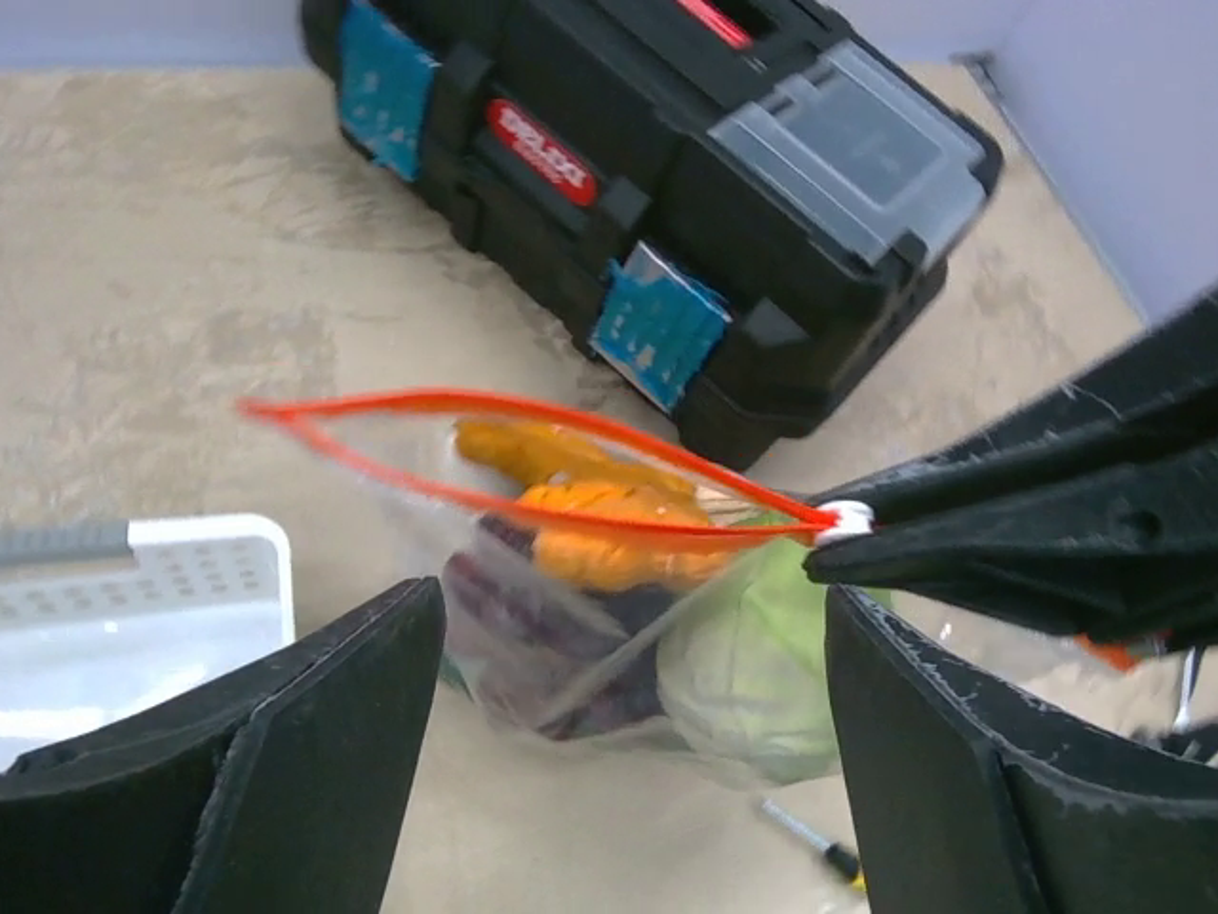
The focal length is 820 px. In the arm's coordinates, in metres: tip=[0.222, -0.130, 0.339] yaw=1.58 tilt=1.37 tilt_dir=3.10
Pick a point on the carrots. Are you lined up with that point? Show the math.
Carrots: at (589, 560)
Going straight down, the gripper lands at: (480, 813)
Offset right in the image ~ 0.002 m
Offset up in the image ~ 0.033 m
Image right, in the arm's axes = (cos(yaw), sin(yaw)) = (cos(1.58), sin(1.58)) = (-0.009, 1.000)
Image up, in the arm's axes = (-sin(yaw), cos(yaw)) = (-1.000, -0.009)
Move = offset right * image right + offset up * image up = 0.002 * (-0.009, 1.000) + 0.033 * (-1.000, -0.009) = (-0.033, 0.002) m
Target = tip + move = (0.222, -0.130) + (-0.033, 0.002) = (0.189, -0.128) m
Distance to move = sqrt((-0.033)**2 + 0.002**2) = 0.033 m
Lined up (within 0.02 m)? 0.033 >= 0.02, so no
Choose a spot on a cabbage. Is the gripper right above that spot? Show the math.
Cabbage: at (750, 657)
Going straight down, the gripper lands at: (480, 813)
Offset right in the image ~ 0.059 m
Offset up in the image ~ 0.019 m
Image right, in the arm's axes = (cos(yaw), sin(yaw)) = (cos(1.58), sin(1.58)) = (-0.009, 1.000)
Image up, in the arm's axes = (-sin(yaw), cos(yaw)) = (-1.000, -0.009)
Move = offset right * image right + offset up * image up = 0.059 * (-0.009, 1.000) + 0.019 * (-1.000, -0.009) = (-0.020, 0.059) m
Target = tip + move = (0.222, -0.130) + (-0.020, 0.059) = (0.202, -0.071) m
Distance to move = sqrt((-0.020)**2 + 0.059**2) = 0.062 m
Lined up (within 0.02 m)? 0.062 >= 0.02, so no
